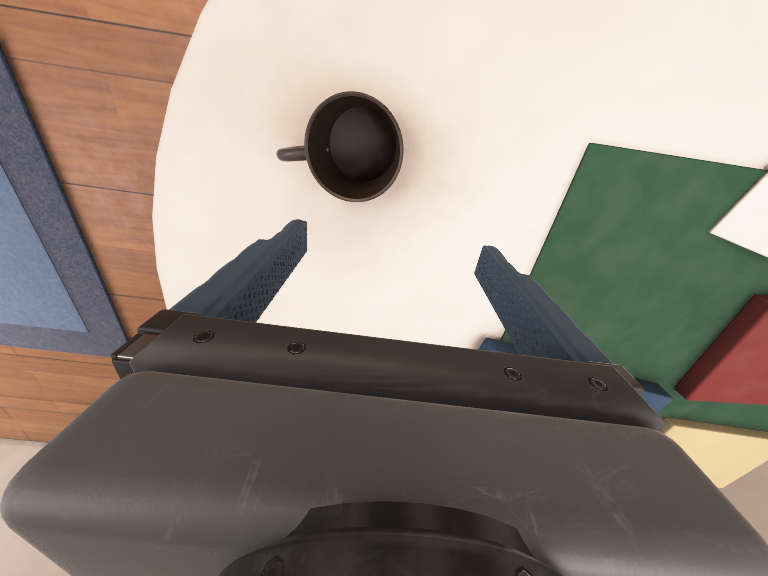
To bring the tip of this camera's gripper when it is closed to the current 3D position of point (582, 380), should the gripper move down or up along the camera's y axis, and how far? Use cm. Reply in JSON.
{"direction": "down", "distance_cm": 5.5}

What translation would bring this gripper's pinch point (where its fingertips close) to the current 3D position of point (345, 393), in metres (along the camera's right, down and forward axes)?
(-0.016, 0.054, -0.143)

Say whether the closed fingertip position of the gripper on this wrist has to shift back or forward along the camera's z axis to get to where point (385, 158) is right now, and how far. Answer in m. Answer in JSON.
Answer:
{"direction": "forward", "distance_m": 0.107}

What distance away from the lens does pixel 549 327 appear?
0.386ft

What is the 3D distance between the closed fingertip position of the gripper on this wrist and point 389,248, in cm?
17.3

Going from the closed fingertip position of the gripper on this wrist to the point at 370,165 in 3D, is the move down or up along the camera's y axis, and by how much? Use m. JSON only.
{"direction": "up", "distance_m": 0.111}

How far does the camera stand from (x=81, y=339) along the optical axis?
147.5 cm

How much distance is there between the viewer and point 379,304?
42.4 centimetres

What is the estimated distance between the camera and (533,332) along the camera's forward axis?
0.126 m

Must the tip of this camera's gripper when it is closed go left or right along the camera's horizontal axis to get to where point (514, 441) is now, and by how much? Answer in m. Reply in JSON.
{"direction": "right", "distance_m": 0.020}

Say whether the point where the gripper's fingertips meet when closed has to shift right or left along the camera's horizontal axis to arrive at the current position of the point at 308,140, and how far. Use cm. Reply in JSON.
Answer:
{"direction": "left", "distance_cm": 7.1}

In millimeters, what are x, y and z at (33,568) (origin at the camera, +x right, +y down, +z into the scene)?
(-1907, 1526, 1496)

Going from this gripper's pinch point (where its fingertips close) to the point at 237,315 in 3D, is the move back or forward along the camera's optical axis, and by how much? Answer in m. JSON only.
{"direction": "back", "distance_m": 0.095}

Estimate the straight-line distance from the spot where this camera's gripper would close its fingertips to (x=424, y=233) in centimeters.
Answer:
17.2

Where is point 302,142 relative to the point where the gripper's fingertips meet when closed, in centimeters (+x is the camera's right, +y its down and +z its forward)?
(-10.1, -13.7, 10.9)

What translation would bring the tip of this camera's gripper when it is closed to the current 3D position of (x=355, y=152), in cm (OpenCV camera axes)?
(-4.0, -12.3, 10.5)

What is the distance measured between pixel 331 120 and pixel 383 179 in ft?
0.251

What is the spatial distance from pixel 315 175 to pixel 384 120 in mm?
114

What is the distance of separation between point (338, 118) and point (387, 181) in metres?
0.103

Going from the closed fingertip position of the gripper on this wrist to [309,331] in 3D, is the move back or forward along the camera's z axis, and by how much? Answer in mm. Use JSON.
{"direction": "back", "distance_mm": 127}
